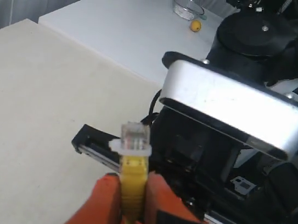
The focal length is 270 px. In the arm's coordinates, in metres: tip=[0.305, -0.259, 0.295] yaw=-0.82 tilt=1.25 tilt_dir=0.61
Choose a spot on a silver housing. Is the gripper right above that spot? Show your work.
Silver housing: pixel (230, 108)
Where the gripper would land: (134, 191)
Offset right in the image ≈ 0.060 m
Offset up in the image ≈ 0.069 m
Image right, in the arm's axes = (cos(yaw), sin(yaw)) = (cos(-0.82), sin(-0.82)) = (0.682, -0.731)
Image up, in the arm's axes = (-sin(yaw), cos(yaw)) = (0.731, 0.682)
Move = offset right · image right + offset up · image up = 0.060 · (0.682, -0.731) + 0.069 · (0.731, 0.682) = (0.091, 0.003) m
New position = tip + move = (0.305, -0.259) + (0.091, 0.003) = (0.396, -0.256) m
Distance to move = √(0.091² + 0.003²) = 0.091 m
Lined up (within 0.02 m)? 0.091 ≥ 0.02, so no
